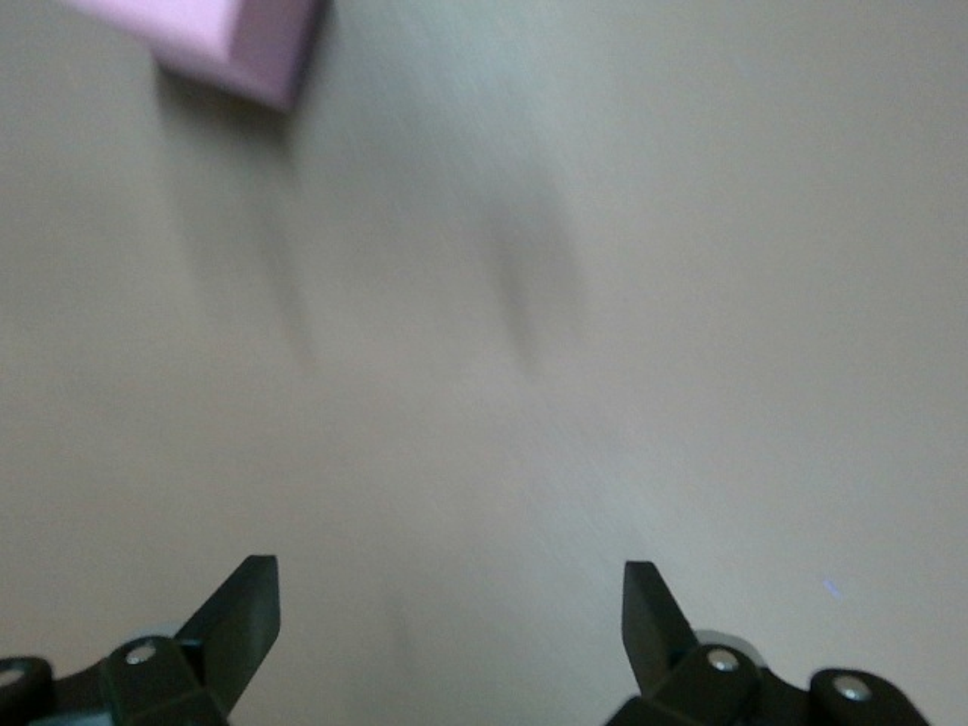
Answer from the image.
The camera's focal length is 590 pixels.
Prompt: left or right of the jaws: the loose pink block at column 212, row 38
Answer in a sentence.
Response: To center on the loose pink block at column 212, row 38, the arm must translate left.

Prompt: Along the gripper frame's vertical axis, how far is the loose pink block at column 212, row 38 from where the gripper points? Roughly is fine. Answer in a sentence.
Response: The TCP, moving up or down in the tool frame to center on the loose pink block at column 212, row 38, needs to go 17 cm up.

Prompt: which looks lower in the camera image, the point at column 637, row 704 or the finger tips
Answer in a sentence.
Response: In the camera image, the point at column 637, row 704 appears lower than the finger tips.

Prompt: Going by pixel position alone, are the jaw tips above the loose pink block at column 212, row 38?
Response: No.

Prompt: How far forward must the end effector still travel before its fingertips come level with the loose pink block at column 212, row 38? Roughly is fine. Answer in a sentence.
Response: Depth-wise, along the approach, the loose pink block at column 212, row 38 lies in front of the fingers by 4 cm.

